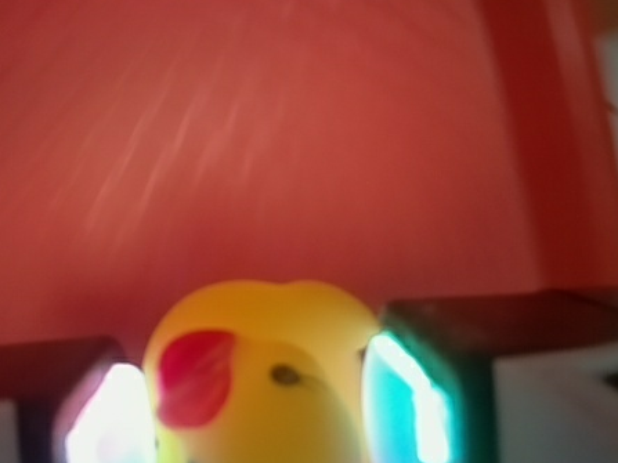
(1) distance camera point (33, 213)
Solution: 0.102 m
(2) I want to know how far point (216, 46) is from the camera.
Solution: 0.108 m
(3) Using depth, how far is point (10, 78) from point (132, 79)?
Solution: 0.029 m
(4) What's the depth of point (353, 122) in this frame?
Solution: 0.118 m
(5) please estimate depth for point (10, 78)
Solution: 0.098 m
